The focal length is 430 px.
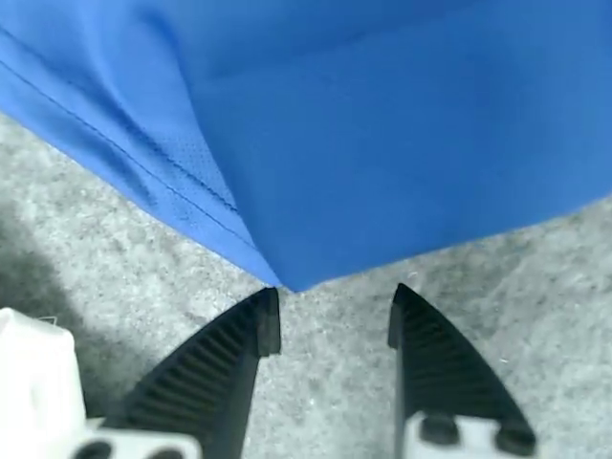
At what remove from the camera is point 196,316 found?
6.76 inches

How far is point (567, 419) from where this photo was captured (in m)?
0.215

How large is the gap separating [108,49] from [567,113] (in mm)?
130

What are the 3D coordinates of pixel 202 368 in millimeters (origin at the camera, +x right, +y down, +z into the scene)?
(-23, 31, 97)

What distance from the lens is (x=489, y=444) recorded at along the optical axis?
2.89 inches

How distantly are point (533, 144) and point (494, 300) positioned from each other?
71 mm

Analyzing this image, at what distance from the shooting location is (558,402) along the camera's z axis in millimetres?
208

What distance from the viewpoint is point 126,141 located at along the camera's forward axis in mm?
134

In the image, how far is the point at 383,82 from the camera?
0.392ft

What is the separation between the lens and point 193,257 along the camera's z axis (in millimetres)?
157

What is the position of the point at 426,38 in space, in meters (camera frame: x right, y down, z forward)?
(0.033, -0.051, 0.115)

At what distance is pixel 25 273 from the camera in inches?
6.21

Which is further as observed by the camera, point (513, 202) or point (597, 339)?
point (597, 339)

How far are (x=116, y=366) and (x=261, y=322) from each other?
0.100 m

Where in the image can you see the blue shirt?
(363, 144)

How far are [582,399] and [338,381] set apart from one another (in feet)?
0.395

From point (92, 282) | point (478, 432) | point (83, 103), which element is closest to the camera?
point (478, 432)

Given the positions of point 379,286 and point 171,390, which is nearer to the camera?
point 171,390
